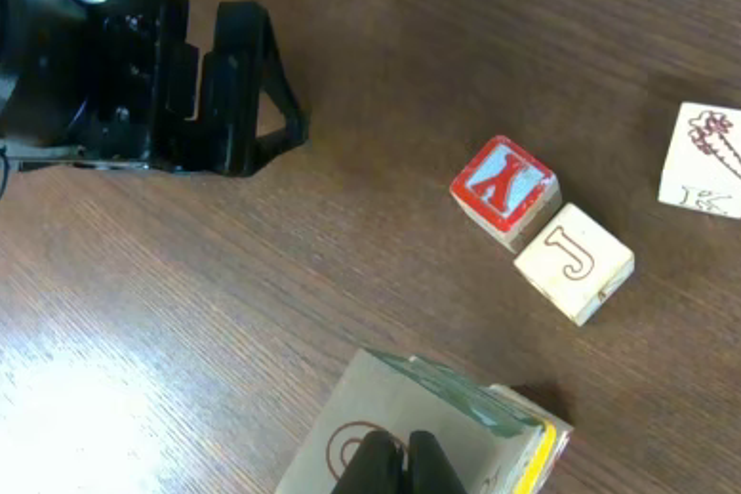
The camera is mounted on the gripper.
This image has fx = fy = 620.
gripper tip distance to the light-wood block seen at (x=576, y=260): 14 cm.
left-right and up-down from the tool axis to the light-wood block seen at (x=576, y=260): 6 cm right; 3 cm down.
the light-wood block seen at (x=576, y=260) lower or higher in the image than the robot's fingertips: Higher.
